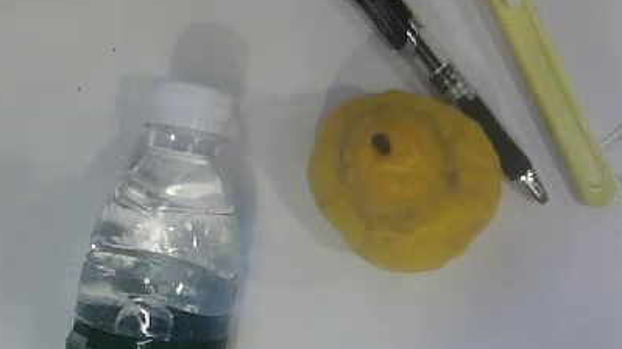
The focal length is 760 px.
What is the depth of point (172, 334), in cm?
28.0
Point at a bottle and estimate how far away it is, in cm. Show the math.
Position in the image: (155, 331)
Endpoints: (76, 300), (229, 327)
Size in pixels = sqrt((229 - 76)**2 + (327 - 300)**2) = 155 px
Actual size ~ 5.9 cm
Depth = focal length * actual size / size in pixels = 760 * 5.9 / 155 = 28.9 cm
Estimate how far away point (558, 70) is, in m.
0.317
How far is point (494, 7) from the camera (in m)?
0.314
